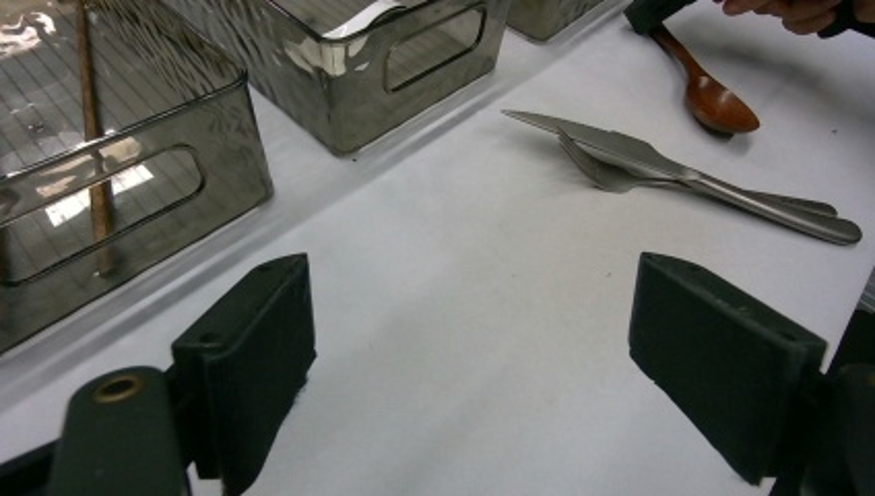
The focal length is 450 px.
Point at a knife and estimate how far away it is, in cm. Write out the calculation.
Position in the image: (618, 149)
Opposite edges: (515, 112), (861, 236)
Size in pixels = √((861 - 515)² + (236 - 112)²) = 368 px
Real size ≈ 22.3 cm
Depth = focal length · real size / size in pixels = 450 · 22.3 / 368 = 27.3 cm
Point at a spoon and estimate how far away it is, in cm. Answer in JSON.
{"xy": [721, 112], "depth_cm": 30.6}
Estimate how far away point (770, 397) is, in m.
0.067
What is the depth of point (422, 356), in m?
0.208
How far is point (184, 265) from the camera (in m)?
0.221
